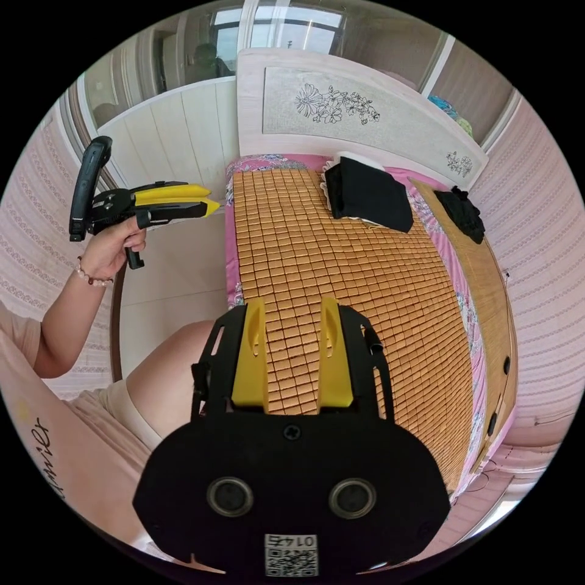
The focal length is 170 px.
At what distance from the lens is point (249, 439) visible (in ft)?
0.14

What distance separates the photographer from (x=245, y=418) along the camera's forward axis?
0.05 m

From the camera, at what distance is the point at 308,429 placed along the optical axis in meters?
0.04
